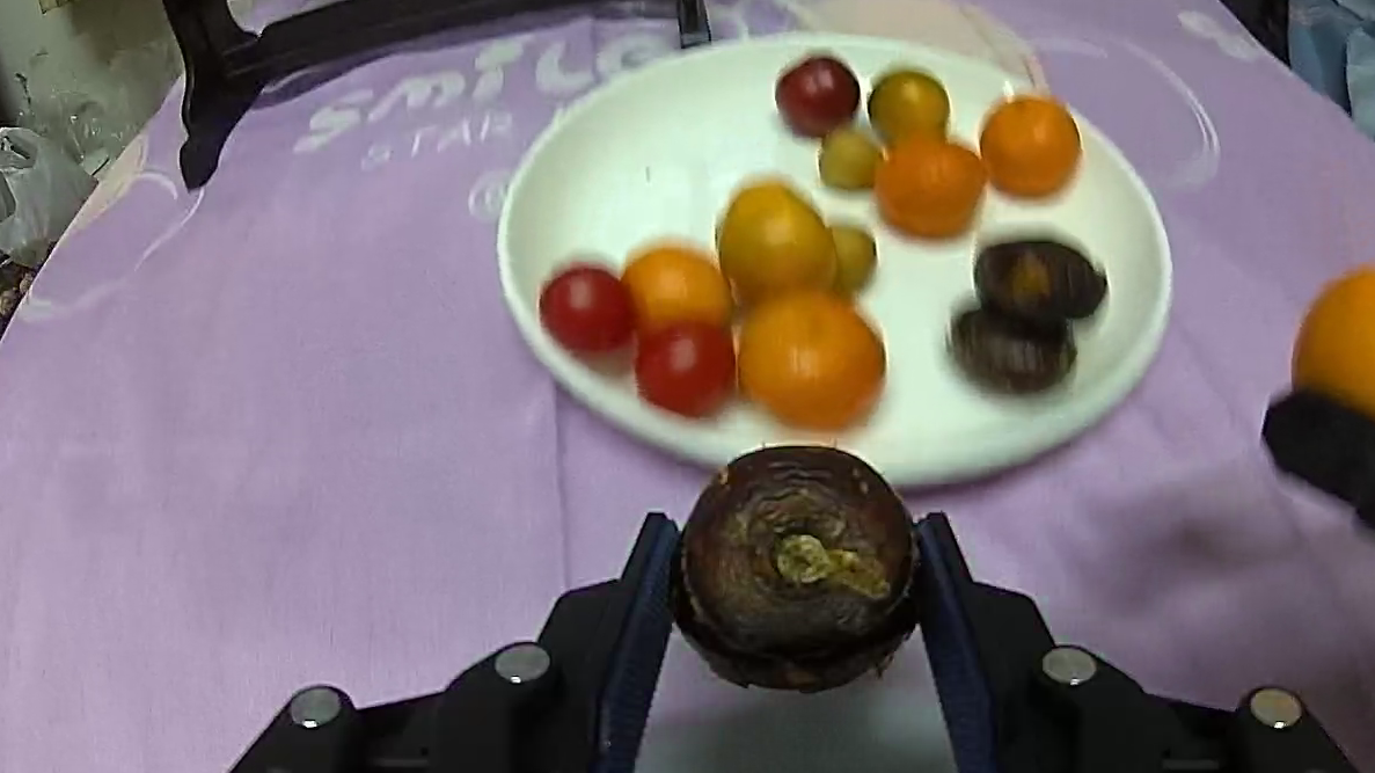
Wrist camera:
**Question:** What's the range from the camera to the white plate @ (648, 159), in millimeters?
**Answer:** 312 millimeters

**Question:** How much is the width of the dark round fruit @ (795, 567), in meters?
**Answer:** 0.037 meters

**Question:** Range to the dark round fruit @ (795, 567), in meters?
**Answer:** 0.105 meters

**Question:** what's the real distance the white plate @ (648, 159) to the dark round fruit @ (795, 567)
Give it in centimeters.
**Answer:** 24.8 centimeters

